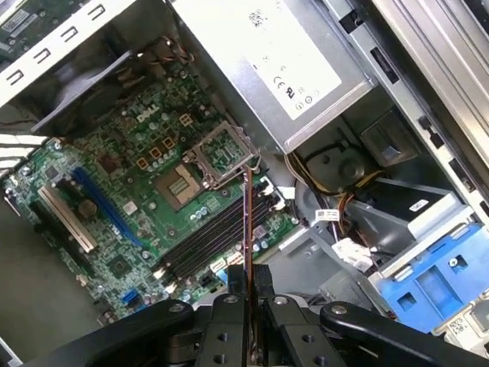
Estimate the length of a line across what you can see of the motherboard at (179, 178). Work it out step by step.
Actual size ~ 24.6 cm
Endpoints: (68, 265), (240, 132)
Size in the image = sqrt((240 - 68)**2 + (265 - 132)**2) = 217 px
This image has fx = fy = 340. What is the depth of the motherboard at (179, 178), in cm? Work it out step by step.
Depth = focal length * actual size / size in the image = 340 * 24.6 / 217 = 38.5 cm
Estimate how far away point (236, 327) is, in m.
0.10
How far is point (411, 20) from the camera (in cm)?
37.6
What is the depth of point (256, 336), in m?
0.12
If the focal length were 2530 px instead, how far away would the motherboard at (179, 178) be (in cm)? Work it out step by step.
Depth = focal length * actual size / size in the image = 2530 * 24.6 / 217 = 286.8 cm
